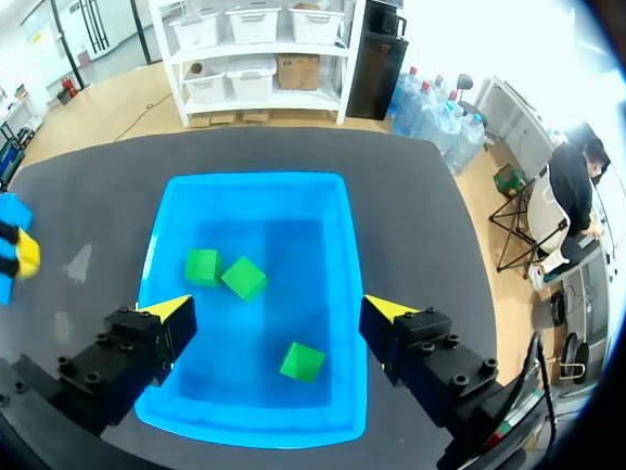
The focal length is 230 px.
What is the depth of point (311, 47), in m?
1.000
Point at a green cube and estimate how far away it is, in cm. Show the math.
Pixel: (243, 276)
Edge pixels: (231, 266), (258, 291)
Apparent span = sqrt((258 - 231)**2 + (291 - 266)**2) = 37 px
Physical span ~ 3.3 cm
Depth = focal length * physical span / apparent span = 230 * 3.3 / 37 = 20.5 cm
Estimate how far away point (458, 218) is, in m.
0.273
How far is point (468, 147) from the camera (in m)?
1.013
